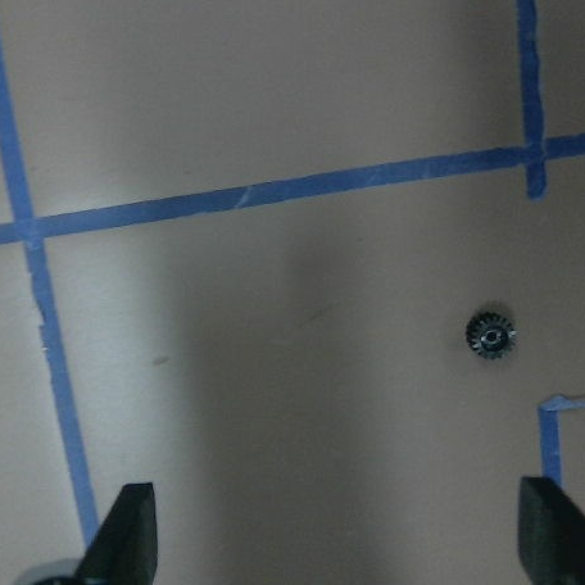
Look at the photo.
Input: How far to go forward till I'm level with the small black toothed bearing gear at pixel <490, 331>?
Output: about 13.6 cm
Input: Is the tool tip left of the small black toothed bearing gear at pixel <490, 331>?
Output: yes
